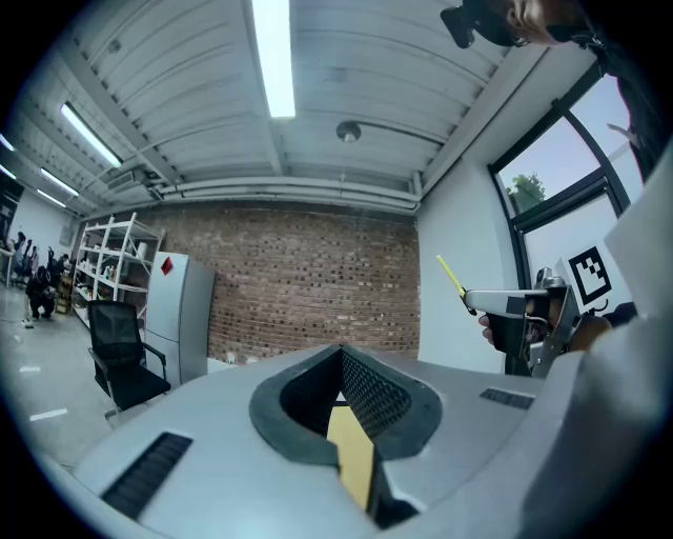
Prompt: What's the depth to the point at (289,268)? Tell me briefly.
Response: The depth is 1.79 m.

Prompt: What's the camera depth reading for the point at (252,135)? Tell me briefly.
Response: 1.27 m, roughly.

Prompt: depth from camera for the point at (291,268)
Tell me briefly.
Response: The depth is 1.79 m.

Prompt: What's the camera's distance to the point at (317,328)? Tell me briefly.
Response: 1.68 m or so.

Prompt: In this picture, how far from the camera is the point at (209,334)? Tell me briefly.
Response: Roughly 1.51 m from the viewpoint.

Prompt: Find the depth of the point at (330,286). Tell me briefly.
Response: About 1.79 m from the camera.

